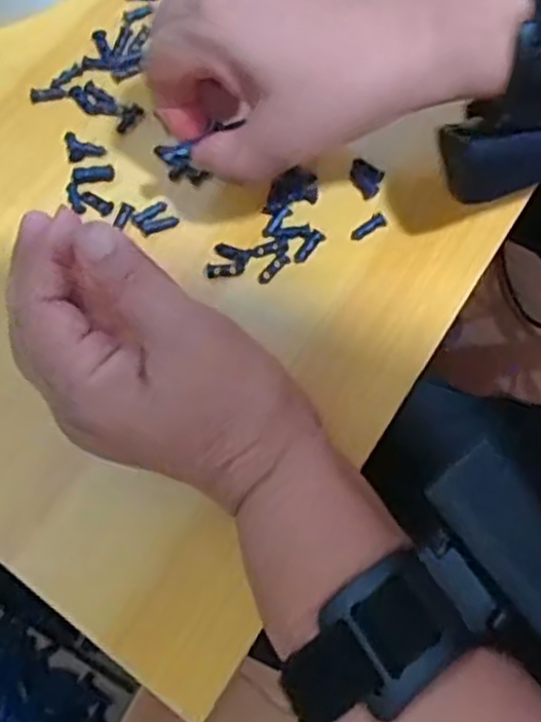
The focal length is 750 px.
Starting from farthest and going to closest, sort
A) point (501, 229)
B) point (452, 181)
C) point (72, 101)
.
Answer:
point (72, 101) → point (501, 229) → point (452, 181)

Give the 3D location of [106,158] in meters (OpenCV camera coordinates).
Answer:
(-0.080, -0.099, 0.366)

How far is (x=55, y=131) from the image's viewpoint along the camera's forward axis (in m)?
0.37

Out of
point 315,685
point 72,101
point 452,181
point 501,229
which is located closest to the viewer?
point 315,685

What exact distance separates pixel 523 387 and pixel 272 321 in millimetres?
549

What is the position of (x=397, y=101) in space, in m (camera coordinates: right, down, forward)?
(0.044, -0.090, 0.248)

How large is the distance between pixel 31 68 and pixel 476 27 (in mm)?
248

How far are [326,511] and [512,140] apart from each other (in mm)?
153

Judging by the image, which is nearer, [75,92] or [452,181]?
[452,181]

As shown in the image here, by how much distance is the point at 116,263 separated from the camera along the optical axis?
0.28 metres

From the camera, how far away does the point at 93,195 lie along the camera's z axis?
36.2 cm

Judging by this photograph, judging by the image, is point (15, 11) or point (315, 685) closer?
point (315, 685)

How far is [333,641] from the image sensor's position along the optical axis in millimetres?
260

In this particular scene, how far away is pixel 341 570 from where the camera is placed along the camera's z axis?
271mm

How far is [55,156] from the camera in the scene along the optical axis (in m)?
0.37

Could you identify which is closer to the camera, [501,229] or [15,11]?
[501,229]

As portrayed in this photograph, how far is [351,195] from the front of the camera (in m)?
0.35

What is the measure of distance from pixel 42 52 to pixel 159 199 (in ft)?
0.35

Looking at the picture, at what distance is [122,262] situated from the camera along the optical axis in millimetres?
279

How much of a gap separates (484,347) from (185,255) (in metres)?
0.55

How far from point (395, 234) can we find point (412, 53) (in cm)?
11.6

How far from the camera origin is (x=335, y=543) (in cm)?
27.5

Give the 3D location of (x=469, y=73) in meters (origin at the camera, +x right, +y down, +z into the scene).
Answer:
(0.067, -0.097, 0.237)
